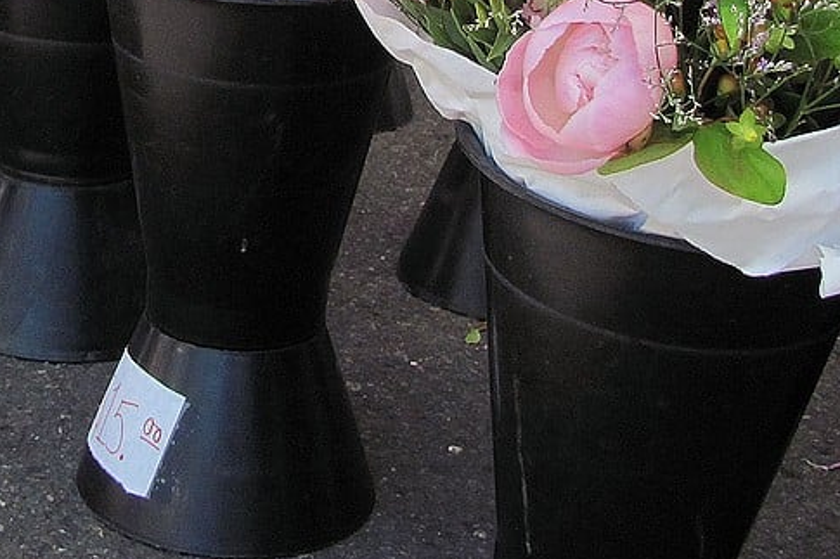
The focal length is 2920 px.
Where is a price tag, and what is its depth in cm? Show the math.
Location: (134, 426)
Edges: (127, 492), (130, 355)
Span in pixels = √((130 − 127)² + (492 − 355)²) = 137 px
Real span ≈ 7.8 cm
Depth = focal length × real span ÷ span in pixels = 2920 × 7.8 ÷ 137 = 166.2 cm
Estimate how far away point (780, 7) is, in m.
1.180
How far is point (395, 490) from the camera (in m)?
1.762
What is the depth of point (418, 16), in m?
1.322
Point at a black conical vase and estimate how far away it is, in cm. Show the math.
Location: (239, 267)
Edges: (234, 552), (245, 2)
Span in pixels = √((245 − 234)² + (552 − 2)²) = 550 px
Real span ≈ 30.9 cm
Depth = focal length × real span ÷ span in pixels = 2920 × 30.9 ÷ 550 = 164.1 cm
